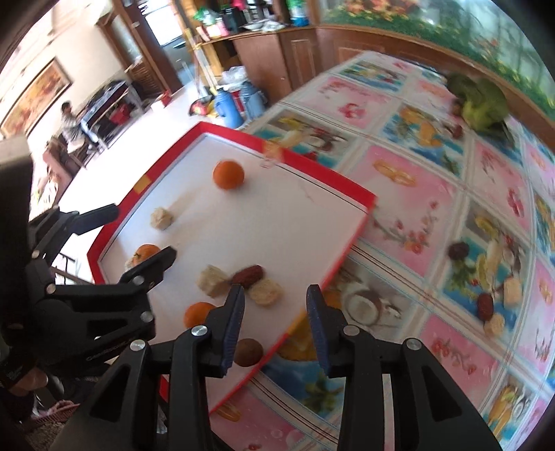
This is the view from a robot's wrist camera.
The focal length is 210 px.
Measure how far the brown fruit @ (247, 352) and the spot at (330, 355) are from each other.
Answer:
approx 97 mm
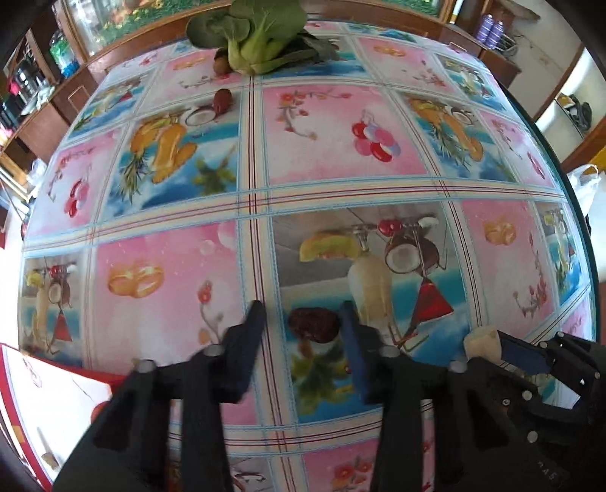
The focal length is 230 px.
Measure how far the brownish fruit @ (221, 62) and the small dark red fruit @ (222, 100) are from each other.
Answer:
approx 81 mm
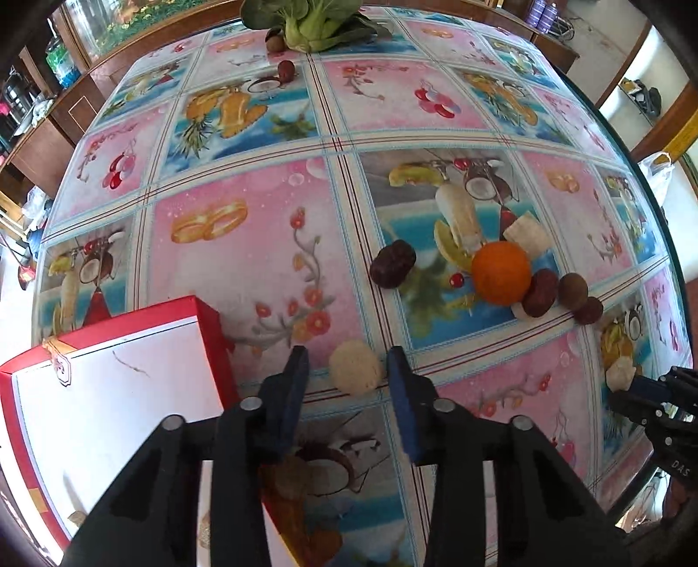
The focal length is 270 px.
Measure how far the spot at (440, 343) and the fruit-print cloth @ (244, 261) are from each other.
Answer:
approx 113 mm
